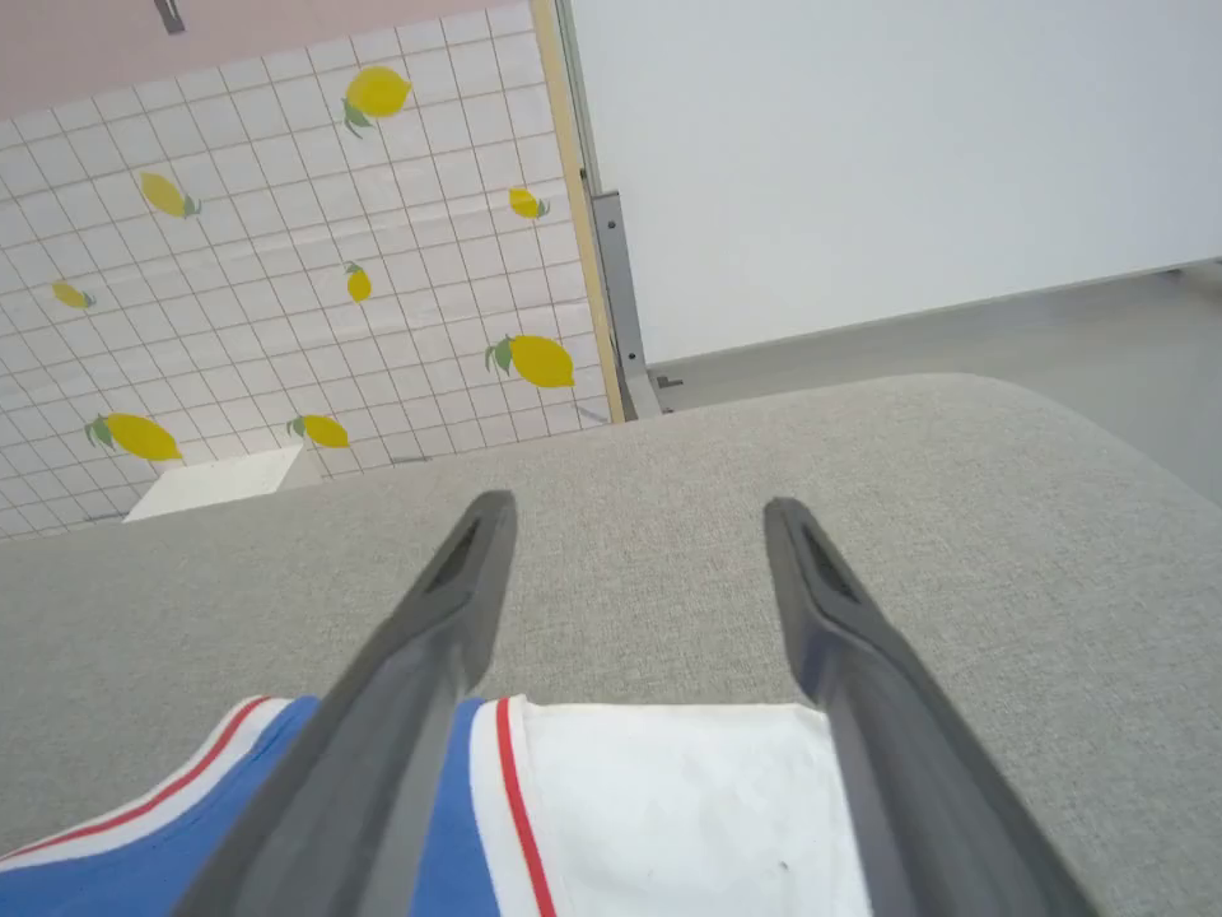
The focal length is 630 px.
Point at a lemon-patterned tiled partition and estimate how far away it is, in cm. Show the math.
Pixel: (122, 293)
Edges: (139, 85), (210, 458)
Size in pixels = sqrt((210 - 139)^2 + (458 - 85)^2) = 380 px
Real size ≈ 49.2 cm
Depth = focal length * real size / size in pixels = 630 * 49.2 / 380 = 81.6 cm
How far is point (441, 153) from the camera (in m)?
0.742
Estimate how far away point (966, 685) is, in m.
0.226
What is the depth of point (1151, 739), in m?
0.204
